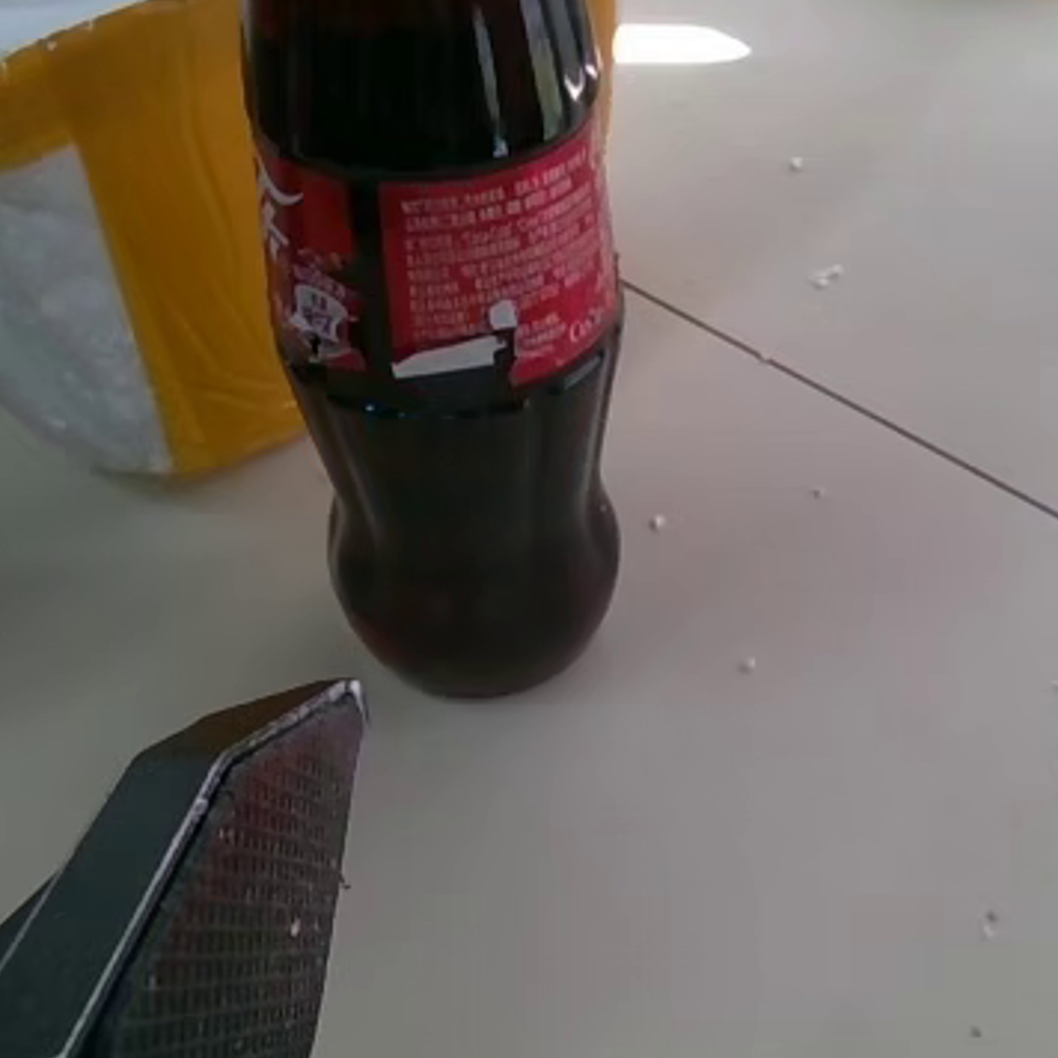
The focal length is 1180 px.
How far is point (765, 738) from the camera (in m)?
0.237
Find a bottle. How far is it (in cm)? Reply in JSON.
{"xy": [423, 75], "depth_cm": 14.5}
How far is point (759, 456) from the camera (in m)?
0.287
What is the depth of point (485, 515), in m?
0.198
